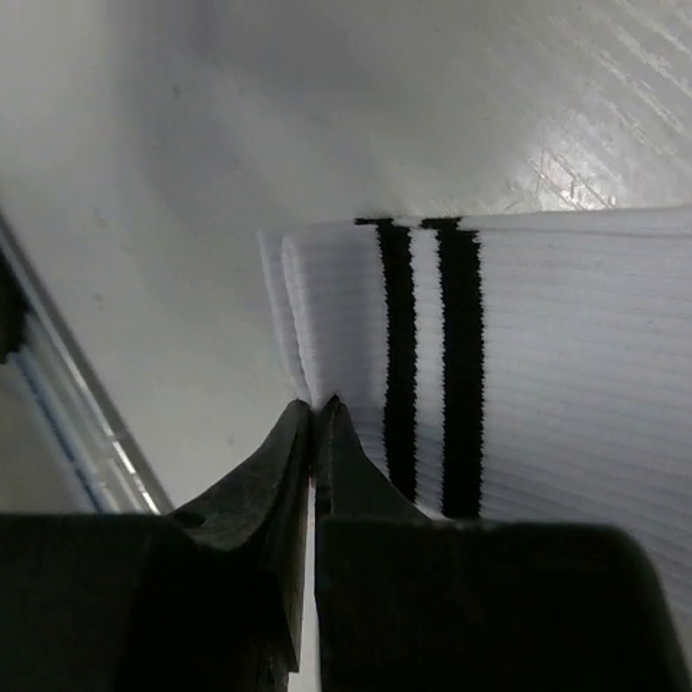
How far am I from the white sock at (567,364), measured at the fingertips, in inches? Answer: ~2.5 in.
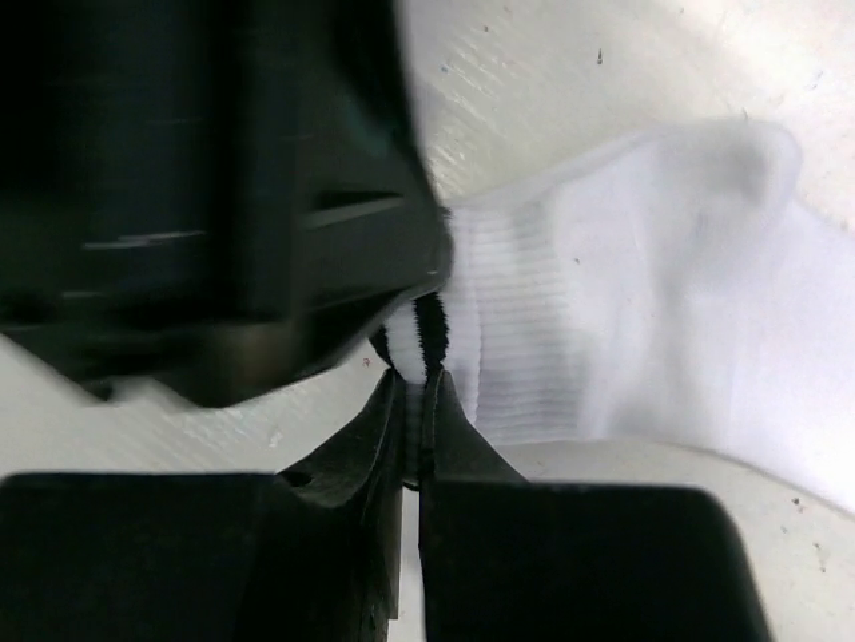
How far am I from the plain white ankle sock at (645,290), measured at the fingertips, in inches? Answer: ~2.9 in.
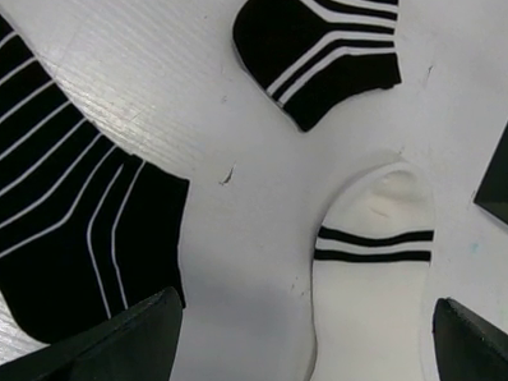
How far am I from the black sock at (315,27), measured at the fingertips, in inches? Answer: ~7.4 in.
